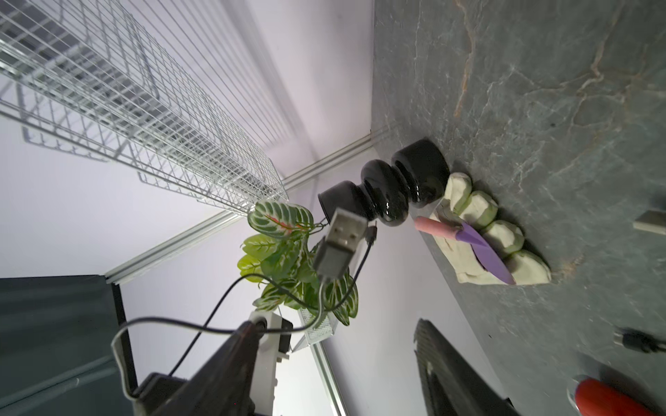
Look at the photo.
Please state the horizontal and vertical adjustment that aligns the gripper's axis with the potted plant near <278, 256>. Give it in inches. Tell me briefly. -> Go 2.9 in to the left and 4.0 in down.
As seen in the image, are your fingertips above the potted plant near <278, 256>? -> No.
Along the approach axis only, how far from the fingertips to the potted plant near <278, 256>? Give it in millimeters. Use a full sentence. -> In the gripper's forward direction, the gap from the tips to the potted plant near <278, 256> measures 174 mm.
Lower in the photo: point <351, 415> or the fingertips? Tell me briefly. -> Point <351, 415> is lower in the photo.
